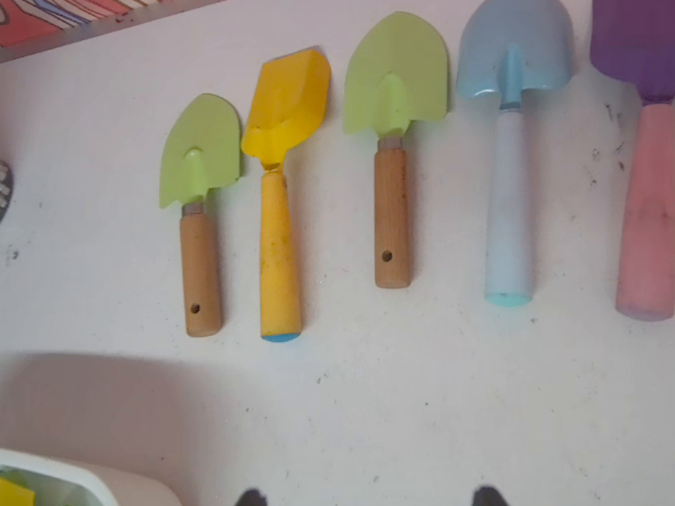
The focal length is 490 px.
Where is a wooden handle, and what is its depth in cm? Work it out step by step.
Position in the image: (391, 160)
Edges: (392, 138), (393, 288)
Apparent size = √((393 − 392)² + (288 − 138)²) = 150 px
Actual size ≈ 8.9 cm
Distance from the camera = focal length × actual size / apparent size = 490 × 8.9 / 150 = 29.1 cm
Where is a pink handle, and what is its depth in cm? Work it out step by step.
Position in the image: (649, 215)
Edges: (645, 320), (651, 104)
Apparent size = √((651 − 645)² + (320 − 104)²) = 216 px
Actual size ≈ 10.4 cm
Distance from the camera = focal length × actual size / apparent size = 490 × 10.4 / 216 = 23.6 cm
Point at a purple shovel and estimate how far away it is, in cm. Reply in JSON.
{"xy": [663, 42], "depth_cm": 26.3}
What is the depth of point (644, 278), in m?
0.237
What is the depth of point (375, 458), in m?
0.283
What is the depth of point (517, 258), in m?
0.265
